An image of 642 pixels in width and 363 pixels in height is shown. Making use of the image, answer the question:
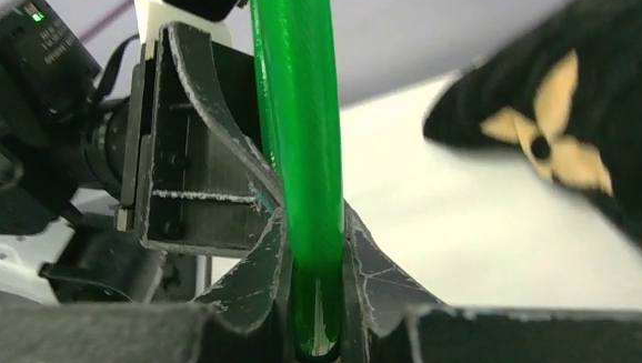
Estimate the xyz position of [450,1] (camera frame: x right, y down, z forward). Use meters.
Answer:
(0.173, -0.241, 0.630)

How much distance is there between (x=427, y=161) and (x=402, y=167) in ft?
0.095

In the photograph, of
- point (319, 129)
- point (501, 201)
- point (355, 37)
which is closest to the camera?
point (319, 129)

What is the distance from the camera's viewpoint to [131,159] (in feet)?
0.718

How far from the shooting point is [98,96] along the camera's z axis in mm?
268

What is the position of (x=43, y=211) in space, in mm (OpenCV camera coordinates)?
(-171, 18, 298)

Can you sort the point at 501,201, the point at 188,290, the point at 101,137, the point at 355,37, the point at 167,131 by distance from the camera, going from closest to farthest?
the point at 167,131
the point at 101,137
the point at 501,201
the point at 188,290
the point at 355,37

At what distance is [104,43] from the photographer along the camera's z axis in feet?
1.968

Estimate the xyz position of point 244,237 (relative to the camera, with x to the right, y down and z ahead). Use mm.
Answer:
(-31, 23, 198)

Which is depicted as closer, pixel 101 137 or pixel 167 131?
pixel 167 131

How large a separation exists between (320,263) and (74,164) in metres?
0.225

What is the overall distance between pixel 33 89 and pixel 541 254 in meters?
0.412

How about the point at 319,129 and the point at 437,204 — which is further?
the point at 437,204

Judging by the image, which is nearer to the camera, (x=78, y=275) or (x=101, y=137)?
(x=101, y=137)

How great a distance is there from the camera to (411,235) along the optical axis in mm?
490

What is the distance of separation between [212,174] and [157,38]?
7.9 cm

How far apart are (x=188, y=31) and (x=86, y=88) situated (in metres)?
0.088

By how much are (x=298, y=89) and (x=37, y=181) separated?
26.4cm

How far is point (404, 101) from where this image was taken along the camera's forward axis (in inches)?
25.51

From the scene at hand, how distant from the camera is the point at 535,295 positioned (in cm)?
40.9

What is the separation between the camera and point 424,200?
1.698 feet

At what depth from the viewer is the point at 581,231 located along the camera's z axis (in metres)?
0.438

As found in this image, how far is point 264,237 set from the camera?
11.6 centimetres
